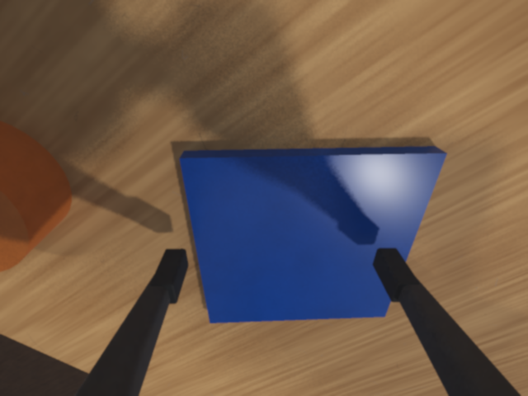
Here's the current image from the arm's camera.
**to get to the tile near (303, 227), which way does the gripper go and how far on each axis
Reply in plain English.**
The fingertips need to go 1 cm to the right, 1 cm up and 1 cm forward.

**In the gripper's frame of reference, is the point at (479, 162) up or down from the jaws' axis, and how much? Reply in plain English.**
Roughly 4 cm up.

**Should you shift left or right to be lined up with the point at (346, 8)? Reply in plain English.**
Should be right.

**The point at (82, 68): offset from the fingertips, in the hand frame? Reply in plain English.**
Move the gripper 7 cm to the left, 7 cm up and 1 cm forward.

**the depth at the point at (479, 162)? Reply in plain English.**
Its depth is about 11 cm.

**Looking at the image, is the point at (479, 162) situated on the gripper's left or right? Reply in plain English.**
It's right for the point at (479, 162).

